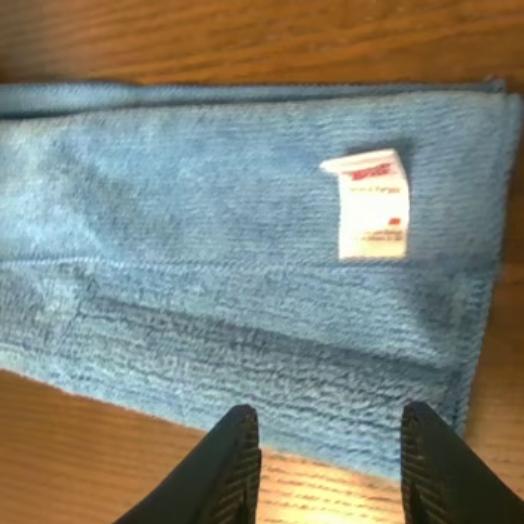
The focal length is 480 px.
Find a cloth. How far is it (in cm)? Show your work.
Location: (95, 220)
Edges: (187, 86), (187, 425)
Apparent span = 425 - 86 = 339 px
True span ≈ 12.8 cm
Distance = focal length × true span / apparent span = 480 × 12.8 / 339 = 18.1 cm
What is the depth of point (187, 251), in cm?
17.1
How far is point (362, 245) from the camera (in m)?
0.15
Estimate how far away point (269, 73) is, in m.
0.18
